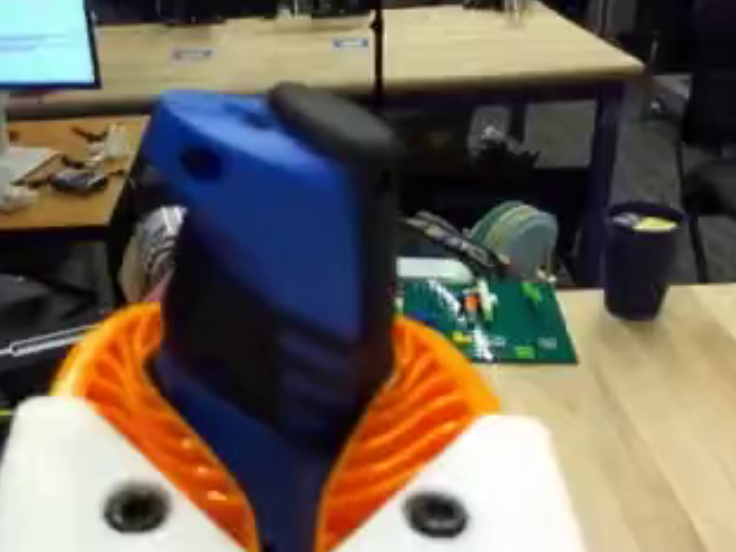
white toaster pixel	Not in this picture
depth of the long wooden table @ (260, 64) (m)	2.4
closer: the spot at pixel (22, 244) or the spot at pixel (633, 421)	spot at pixel (633, 421)
